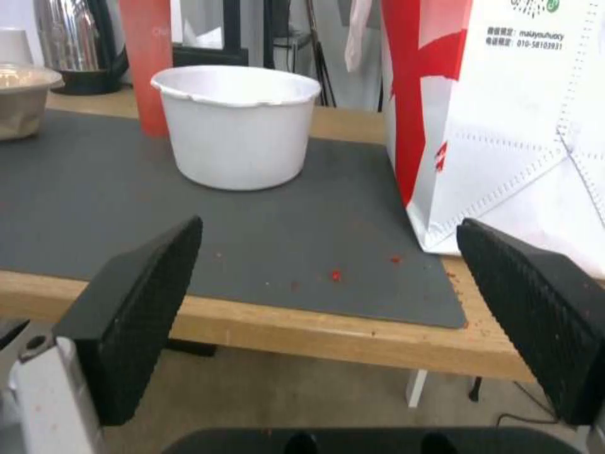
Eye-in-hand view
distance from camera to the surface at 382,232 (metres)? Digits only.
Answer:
0.343
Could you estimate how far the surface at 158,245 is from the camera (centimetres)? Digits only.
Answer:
9.6
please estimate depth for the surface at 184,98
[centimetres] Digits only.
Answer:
33.9
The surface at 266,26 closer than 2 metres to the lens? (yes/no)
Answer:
yes
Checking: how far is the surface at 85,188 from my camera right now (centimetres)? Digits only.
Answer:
36.8
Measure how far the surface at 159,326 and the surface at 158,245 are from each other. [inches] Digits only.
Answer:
0.7
